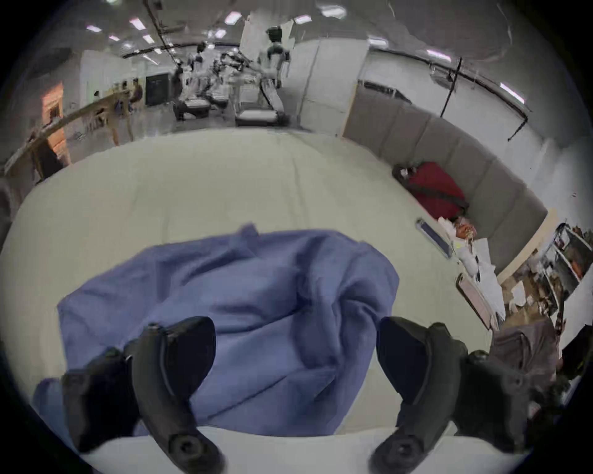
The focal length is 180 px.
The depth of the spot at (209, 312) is 15 centimetres.
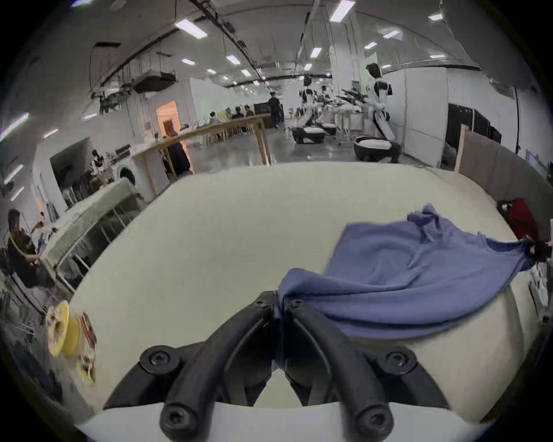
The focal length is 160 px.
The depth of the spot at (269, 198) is 54 centimetres.
